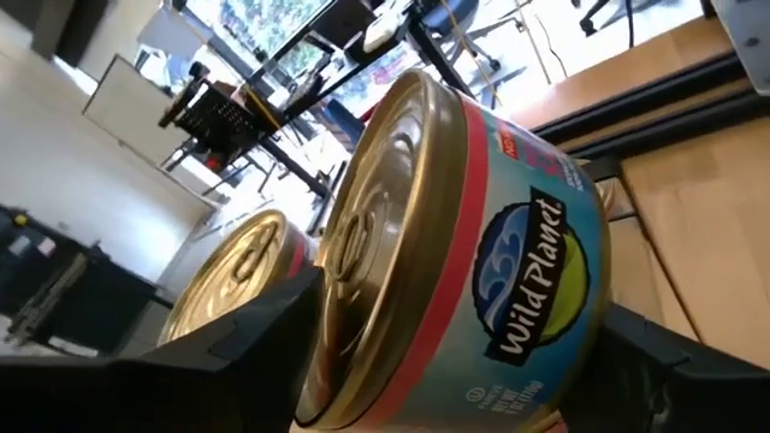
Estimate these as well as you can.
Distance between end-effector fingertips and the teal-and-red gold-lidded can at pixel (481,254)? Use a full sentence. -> Right now, the teal-and-red gold-lidded can at pixel (481,254) is 4.3 cm from the gripper tips.
